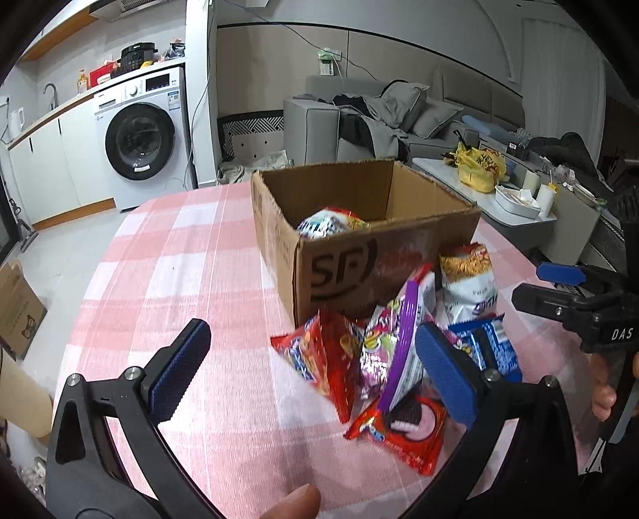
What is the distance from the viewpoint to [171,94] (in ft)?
4.43

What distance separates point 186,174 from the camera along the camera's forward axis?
5.863 feet

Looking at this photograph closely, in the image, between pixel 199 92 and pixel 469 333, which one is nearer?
pixel 469 333

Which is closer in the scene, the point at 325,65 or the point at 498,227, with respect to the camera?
the point at 498,227

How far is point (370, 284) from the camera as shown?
0.27 meters

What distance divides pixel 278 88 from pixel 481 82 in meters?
3.15

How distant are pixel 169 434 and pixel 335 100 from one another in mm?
2725

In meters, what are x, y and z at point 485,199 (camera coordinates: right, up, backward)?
(0.888, 0.280, -1.009)

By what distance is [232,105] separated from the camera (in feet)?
7.55

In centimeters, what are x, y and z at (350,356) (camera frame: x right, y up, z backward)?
(3.4, -9.1, -20.3)

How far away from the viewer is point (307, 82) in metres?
2.29

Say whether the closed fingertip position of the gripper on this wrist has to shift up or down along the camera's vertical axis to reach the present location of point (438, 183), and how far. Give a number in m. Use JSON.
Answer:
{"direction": "up", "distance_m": 0.144}

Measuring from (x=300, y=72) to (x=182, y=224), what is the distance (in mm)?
2645

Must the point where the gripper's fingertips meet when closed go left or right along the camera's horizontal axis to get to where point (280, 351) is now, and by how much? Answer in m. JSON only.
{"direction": "left", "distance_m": 0.035}

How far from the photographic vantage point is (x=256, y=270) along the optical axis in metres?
0.39

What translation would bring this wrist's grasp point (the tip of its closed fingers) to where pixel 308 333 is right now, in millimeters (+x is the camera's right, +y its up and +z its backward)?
(-3, -36, -81)

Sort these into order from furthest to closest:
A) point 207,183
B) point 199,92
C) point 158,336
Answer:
point 207,183 → point 199,92 → point 158,336

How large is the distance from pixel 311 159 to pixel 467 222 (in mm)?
1505

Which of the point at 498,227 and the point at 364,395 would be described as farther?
the point at 498,227

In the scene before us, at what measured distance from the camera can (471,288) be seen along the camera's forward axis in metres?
0.26

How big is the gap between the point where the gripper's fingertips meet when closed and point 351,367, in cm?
10.3

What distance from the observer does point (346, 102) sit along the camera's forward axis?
209.8cm

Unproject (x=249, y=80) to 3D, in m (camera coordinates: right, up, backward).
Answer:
(-0.687, 1.927, -2.168)

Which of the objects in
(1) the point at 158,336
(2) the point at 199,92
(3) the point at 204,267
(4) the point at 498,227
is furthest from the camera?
(2) the point at 199,92

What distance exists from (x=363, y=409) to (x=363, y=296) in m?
0.13

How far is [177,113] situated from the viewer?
1.46 meters

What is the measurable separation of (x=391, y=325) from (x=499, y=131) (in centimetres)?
361.7
